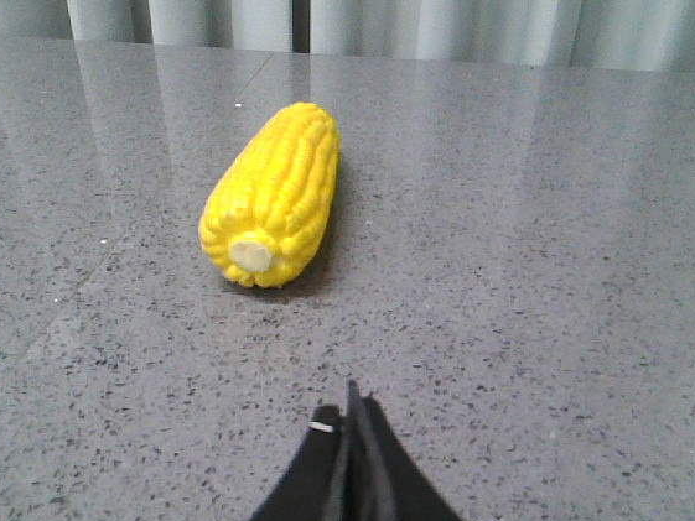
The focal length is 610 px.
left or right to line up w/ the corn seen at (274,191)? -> left
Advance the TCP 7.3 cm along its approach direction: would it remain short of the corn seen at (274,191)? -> Yes
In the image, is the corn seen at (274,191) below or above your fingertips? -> Above
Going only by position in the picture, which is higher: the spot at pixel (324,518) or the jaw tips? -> The jaw tips
